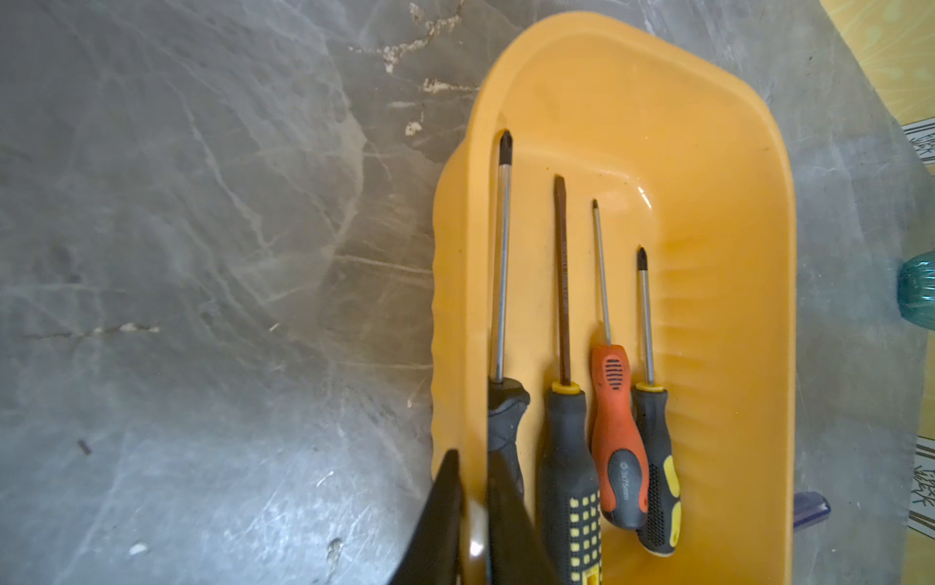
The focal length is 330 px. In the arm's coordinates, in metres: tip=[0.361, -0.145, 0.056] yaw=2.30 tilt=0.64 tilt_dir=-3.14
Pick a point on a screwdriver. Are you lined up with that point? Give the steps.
Screwdriver: pixel (618, 452)
Going straight down, the gripper lands at: (417, 408)
Gap right in the image ≈ 0.096 m
Gap up in the image ≈ -0.028 m
Image right, in the arm's axes = (cos(yaw), sin(yaw)) = (cos(2.30), sin(2.30)) = (-0.666, 0.746)
Image up, in the arm's axes = (-sin(yaw), cos(yaw)) = (-0.746, -0.666)
Move = gap right · image right + gap up · image up = 0.096 · (-0.666, 0.746) + (-0.028) · (-0.746, -0.666) = (-0.043, 0.090) m
Goal = tip + move = (0.361, -0.145) + (-0.043, 0.090) = (0.318, -0.055) m
Length of the move = √((-0.043)² + 0.090²) = 0.100 m
Lined up (within 0.02 m)? 0.100 ≥ 0.02, so no
